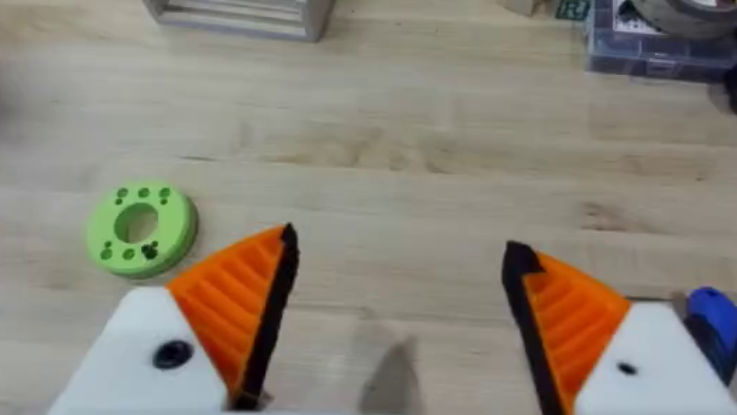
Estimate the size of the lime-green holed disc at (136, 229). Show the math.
Real size ≈ 9.0 cm
Opposite edges: (88, 229), (196, 229)
Size in pixels = 196 − 88 = 108 px
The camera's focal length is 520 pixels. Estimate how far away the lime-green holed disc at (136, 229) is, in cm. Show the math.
Depth = focal length × real size / size in pixels = 520 × 9.0 / 108 = 43.3 cm
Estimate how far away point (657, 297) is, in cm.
41.4
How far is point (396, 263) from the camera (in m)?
0.435
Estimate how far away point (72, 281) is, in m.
0.441
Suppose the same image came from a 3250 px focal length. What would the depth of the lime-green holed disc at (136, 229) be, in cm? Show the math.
Depth = focal length × real size / size in pixels = 3250 × 9.0 / 108 = 270.8 cm
